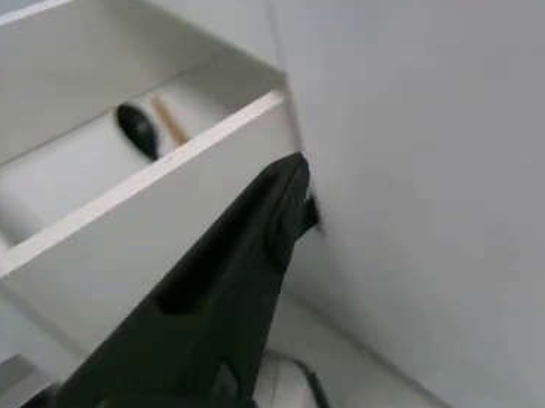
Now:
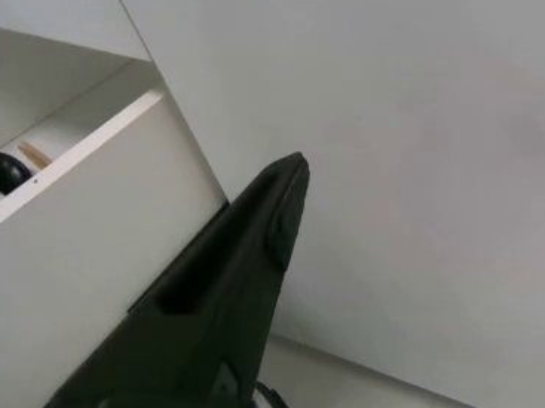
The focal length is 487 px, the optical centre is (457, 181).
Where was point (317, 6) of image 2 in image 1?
[445, 74]
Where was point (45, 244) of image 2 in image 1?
[165, 211]
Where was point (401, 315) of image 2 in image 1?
[445, 336]
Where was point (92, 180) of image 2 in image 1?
[212, 163]
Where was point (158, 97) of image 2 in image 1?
[279, 98]
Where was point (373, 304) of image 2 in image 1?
[421, 319]
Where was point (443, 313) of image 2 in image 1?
[485, 348]
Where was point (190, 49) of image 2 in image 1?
[321, 72]
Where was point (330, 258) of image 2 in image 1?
[393, 269]
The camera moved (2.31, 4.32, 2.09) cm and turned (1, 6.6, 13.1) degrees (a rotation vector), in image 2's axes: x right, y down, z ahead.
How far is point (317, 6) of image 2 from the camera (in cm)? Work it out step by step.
Match in image 1: (445, 74)
Lens distortion: small
Without the rotation = (445, 74) rotated by (-1, -6.6, -13.1) degrees = (366, 94)
Shift in y = 94 − 6 = 88 px
Pixels from centre = 94 − 181 = -87 px
Depth = (focal length × move down − pixels from centre × move ahead) / shift = (487 × 4.32 − (-87) × 2.09) / 88 = (2103.84 − (-181.83)) / 88 = 2285.67 / 88 = 26.0 cm
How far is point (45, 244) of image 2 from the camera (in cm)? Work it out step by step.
Match in image 1: (165, 211)
Lens distortion: small
Without the rotation = (165, 211) rotated by (-1, -6.6, -13.1) degrees = (99, 300)
Shift in y = 300 − 244 = 56 px
Pixels from centre = 300 − 181 = 119 px
Depth = (focal length × move down − pixels from centre × move ahead) / shift = (487 × 4.32 − 119 × 2.09) / 56 = (2103.84 − 248.71) / 56 = 1855.13 / 56 = 33.1 cm
